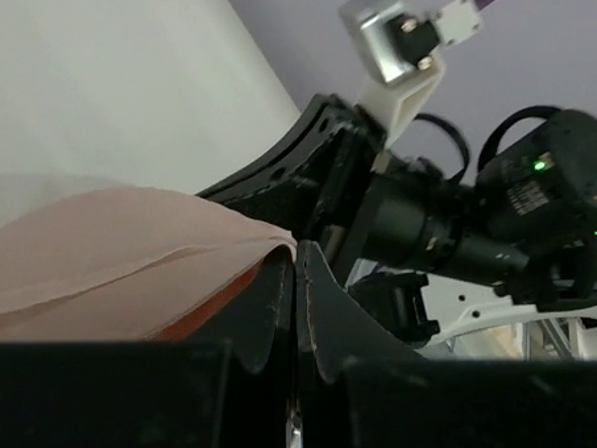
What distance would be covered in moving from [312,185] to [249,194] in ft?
0.11

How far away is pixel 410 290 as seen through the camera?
501mm

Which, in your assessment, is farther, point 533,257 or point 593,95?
point 593,95

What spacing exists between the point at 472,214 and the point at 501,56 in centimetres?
45.6

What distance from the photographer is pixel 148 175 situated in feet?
1.61

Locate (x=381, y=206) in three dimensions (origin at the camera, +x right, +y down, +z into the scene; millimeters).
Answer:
(41, -9, 258)

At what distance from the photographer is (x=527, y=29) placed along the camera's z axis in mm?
618

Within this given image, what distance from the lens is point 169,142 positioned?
20.70 inches

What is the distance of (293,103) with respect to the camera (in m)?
0.75

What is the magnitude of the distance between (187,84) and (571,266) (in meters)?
0.44

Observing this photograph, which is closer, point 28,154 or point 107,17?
point 28,154

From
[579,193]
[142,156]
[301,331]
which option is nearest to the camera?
[301,331]

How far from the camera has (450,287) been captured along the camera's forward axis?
496mm

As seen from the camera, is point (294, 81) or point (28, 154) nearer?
point (28, 154)

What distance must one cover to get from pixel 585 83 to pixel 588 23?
0.244ft

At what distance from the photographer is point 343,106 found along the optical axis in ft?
0.88

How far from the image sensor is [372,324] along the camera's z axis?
88 mm

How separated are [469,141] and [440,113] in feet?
0.19

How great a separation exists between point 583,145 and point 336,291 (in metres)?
0.19

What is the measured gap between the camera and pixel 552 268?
0.988 feet

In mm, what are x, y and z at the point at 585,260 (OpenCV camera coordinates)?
(163, 20, 294)

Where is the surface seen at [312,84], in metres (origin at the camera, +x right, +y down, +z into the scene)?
(0.022, -0.209, 0.762)

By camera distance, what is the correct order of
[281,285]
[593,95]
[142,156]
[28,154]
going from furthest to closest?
[593,95], [142,156], [28,154], [281,285]
